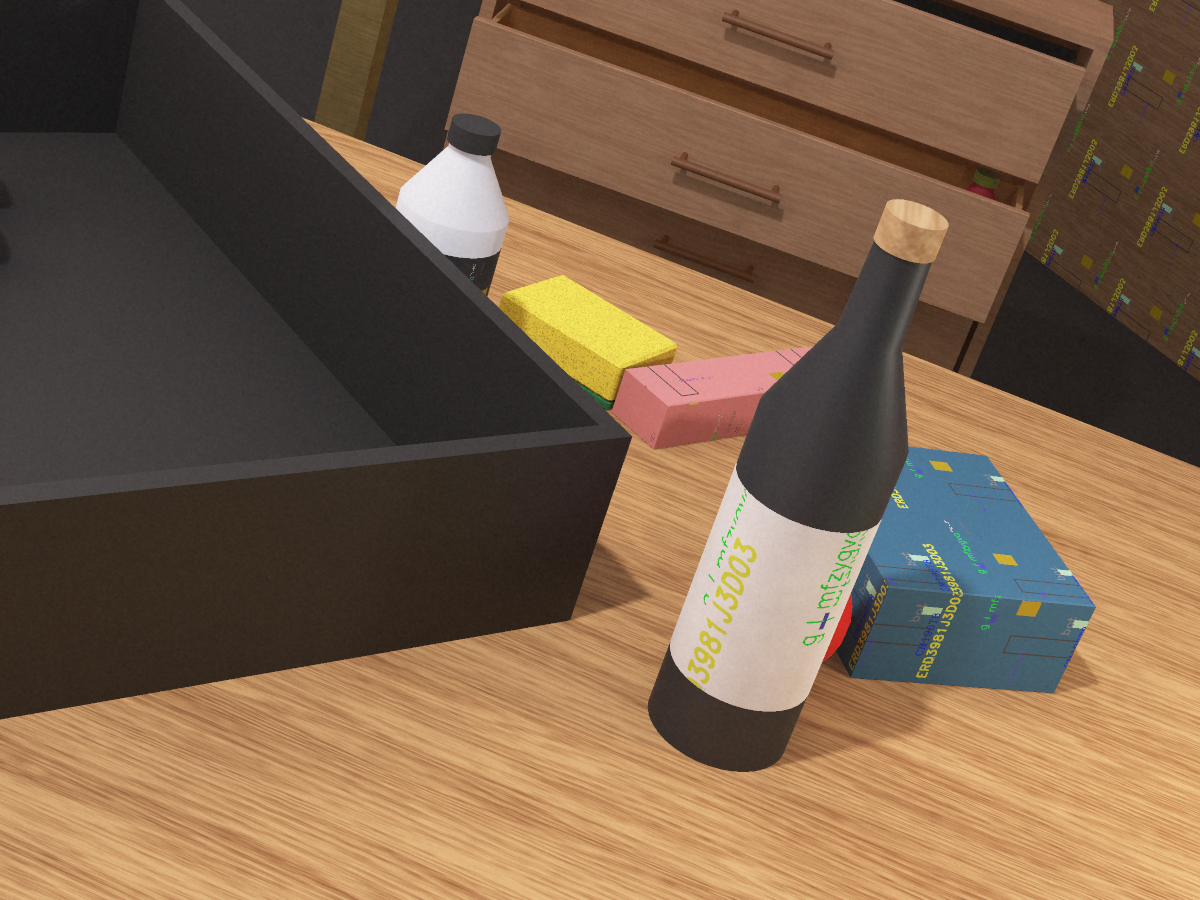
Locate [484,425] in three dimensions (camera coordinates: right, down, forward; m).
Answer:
(-0.064, -0.014, 1.159)

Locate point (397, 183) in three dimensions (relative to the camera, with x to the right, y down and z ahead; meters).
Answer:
(-0.153, -0.201, 1.568)

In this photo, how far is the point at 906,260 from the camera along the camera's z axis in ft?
3.090

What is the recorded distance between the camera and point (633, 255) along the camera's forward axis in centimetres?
157.8

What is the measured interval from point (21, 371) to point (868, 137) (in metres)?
1.566

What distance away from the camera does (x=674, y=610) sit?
117.1 cm

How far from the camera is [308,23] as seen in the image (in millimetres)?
4152

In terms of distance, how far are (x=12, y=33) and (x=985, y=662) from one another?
771 millimetres

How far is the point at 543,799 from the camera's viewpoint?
996mm

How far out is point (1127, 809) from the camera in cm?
113.0

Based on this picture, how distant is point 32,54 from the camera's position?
4.669 feet

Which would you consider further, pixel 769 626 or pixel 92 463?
pixel 92 463

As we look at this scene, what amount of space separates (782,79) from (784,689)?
59.55 inches

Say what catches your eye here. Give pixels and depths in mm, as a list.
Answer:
- sponge (586,335): 1358 mm
- bottle (797,518): 984 mm

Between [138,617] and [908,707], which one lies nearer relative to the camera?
[138,617]

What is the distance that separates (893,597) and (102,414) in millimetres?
454

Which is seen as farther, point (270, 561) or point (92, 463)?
point (92, 463)

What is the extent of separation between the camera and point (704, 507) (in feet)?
4.201
